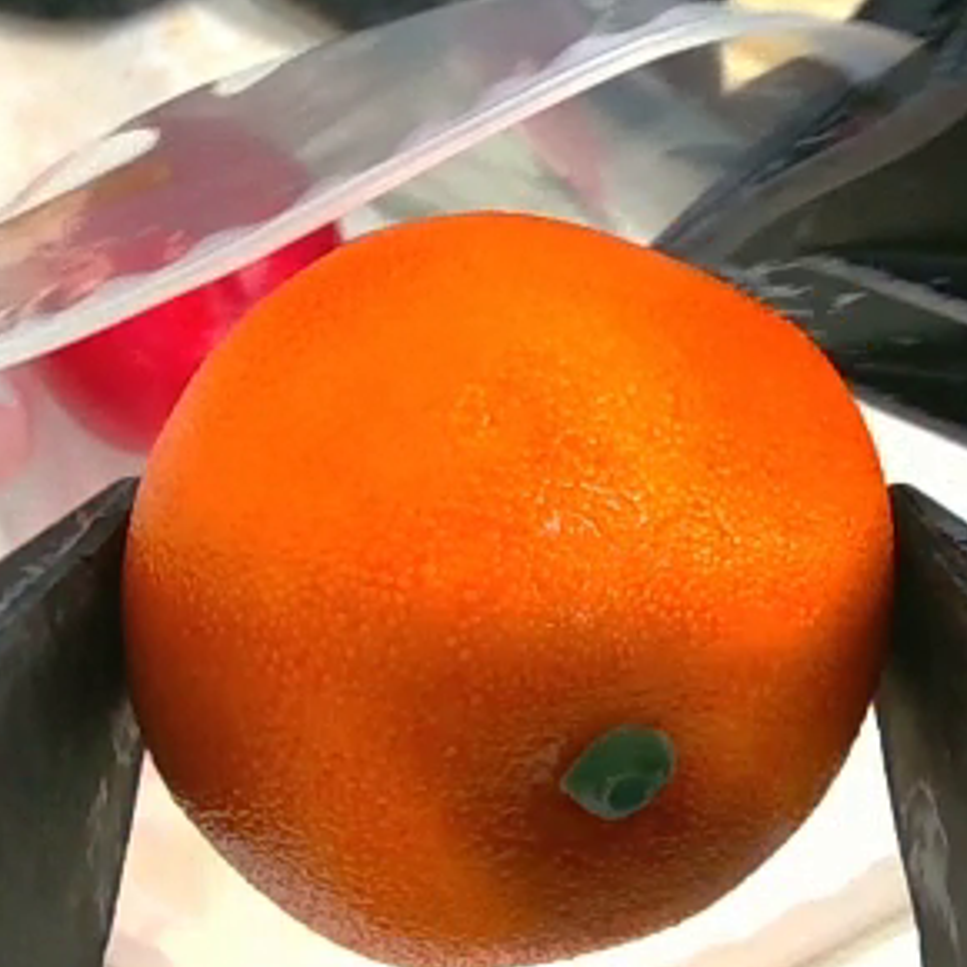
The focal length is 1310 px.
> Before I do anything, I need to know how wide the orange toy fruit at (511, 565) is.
about 2.6 in
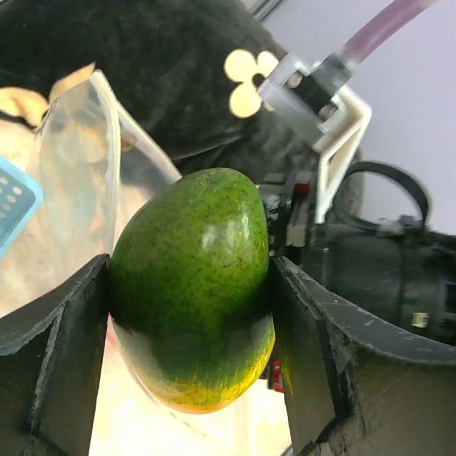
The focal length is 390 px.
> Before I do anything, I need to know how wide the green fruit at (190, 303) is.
about 2.0 in
